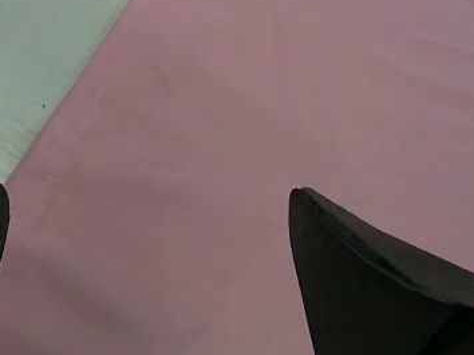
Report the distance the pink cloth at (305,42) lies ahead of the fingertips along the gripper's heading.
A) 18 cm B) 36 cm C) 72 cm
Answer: A
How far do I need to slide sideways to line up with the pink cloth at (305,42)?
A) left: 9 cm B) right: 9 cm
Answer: B
